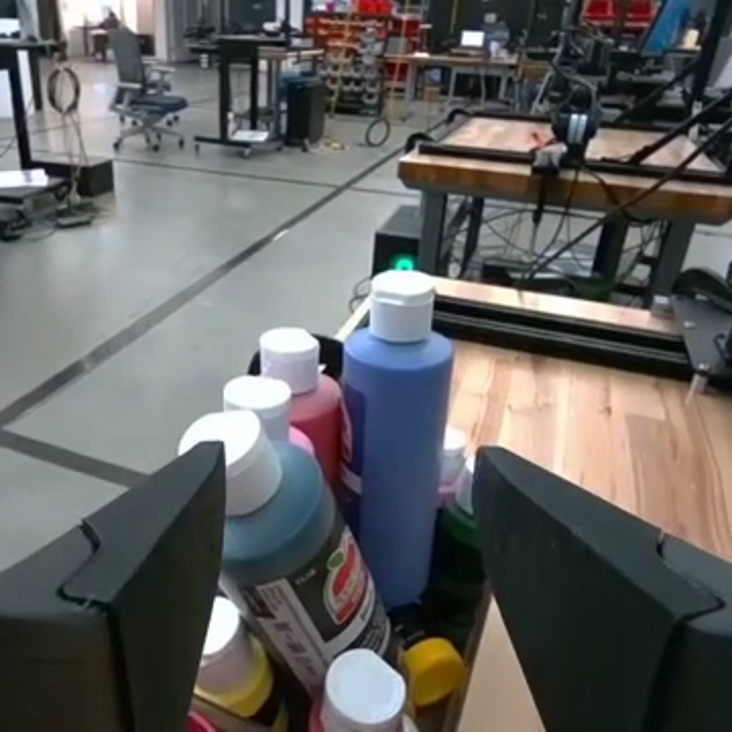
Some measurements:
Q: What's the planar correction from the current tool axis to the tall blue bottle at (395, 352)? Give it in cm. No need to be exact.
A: Right by 3 centimeters, down by 3 centimeters.
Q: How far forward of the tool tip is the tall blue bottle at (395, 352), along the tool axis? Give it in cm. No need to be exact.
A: About 17 centimeters.
